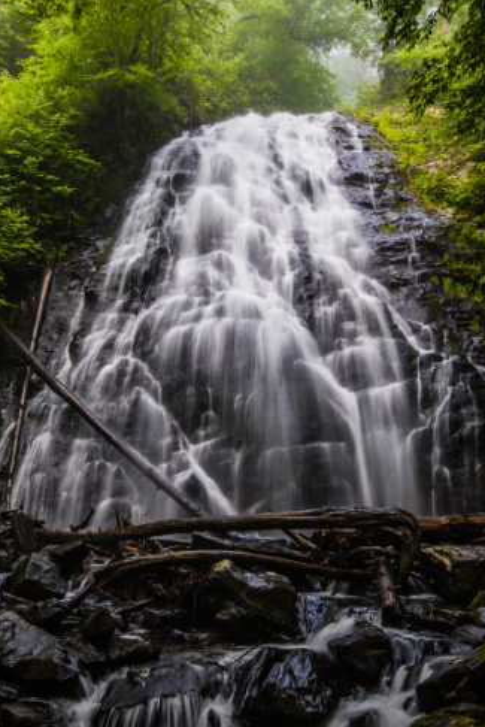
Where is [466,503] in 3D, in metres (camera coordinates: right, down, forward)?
(3.58, 2.25, 7.62)

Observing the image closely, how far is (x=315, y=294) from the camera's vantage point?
1090 cm

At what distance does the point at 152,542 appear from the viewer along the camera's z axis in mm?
5570

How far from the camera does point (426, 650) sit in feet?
12.2

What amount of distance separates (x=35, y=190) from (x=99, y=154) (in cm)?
332

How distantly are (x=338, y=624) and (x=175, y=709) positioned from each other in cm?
160

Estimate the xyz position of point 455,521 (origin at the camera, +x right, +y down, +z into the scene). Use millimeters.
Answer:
(2583, 1920, 5771)

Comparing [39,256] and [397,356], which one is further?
[39,256]

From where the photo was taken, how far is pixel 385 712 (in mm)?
3267

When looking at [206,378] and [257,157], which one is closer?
[206,378]

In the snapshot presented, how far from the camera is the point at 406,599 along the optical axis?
16.0ft

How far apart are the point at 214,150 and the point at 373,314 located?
9822 mm

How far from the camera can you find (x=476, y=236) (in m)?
10.8

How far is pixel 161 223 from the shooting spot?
13.4m

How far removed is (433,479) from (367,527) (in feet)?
11.2

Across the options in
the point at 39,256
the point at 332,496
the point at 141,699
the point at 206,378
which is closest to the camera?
the point at 141,699

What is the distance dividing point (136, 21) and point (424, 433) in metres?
14.1

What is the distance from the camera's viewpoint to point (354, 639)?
3.74m

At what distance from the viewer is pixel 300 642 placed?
13.7 feet

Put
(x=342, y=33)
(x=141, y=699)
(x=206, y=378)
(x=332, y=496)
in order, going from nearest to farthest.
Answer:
(x=141, y=699), (x=332, y=496), (x=206, y=378), (x=342, y=33)

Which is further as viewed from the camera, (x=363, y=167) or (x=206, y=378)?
(x=363, y=167)

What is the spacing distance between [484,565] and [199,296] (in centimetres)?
807

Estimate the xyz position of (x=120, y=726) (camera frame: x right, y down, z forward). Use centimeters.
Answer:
(-88, 260, 330)
